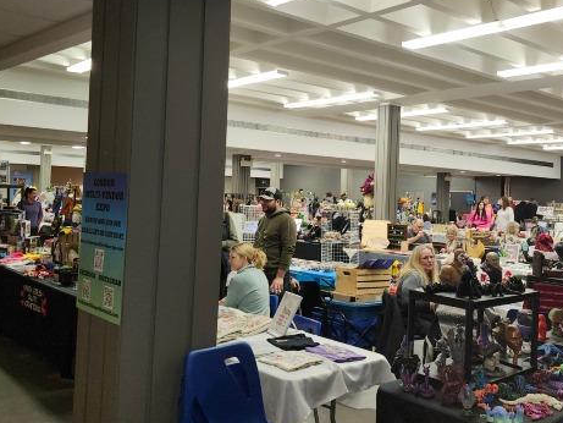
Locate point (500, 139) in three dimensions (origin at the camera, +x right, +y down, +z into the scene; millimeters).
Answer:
(6699, -2187, 16680)

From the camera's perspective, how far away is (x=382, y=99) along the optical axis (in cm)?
975

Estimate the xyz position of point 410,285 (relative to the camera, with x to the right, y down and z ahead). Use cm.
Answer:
(103, 59, 444)

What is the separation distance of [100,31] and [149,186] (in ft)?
2.75

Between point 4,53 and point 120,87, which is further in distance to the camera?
point 4,53

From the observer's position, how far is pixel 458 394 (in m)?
2.30

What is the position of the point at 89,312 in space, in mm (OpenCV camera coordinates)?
(-932, 490, 2891)

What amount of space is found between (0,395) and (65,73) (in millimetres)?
6274

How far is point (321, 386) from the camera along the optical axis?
9.24ft

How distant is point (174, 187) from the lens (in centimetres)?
273

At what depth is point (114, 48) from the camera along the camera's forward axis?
8.93ft

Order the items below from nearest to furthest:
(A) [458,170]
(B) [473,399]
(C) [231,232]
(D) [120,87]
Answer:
1. (B) [473,399]
2. (D) [120,87]
3. (C) [231,232]
4. (A) [458,170]

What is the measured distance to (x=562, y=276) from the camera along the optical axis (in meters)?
3.09

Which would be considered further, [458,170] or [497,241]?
[458,170]

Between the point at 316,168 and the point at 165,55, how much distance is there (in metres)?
24.4

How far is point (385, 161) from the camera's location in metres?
10.1

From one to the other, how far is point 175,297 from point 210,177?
0.60m

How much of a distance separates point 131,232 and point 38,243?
5600 millimetres

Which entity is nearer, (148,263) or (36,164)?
(148,263)

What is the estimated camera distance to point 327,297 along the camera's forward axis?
6.03 m

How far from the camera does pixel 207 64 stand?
2786 millimetres

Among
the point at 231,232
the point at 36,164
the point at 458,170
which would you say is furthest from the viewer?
the point at 36,164

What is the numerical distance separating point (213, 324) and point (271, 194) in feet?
10.3
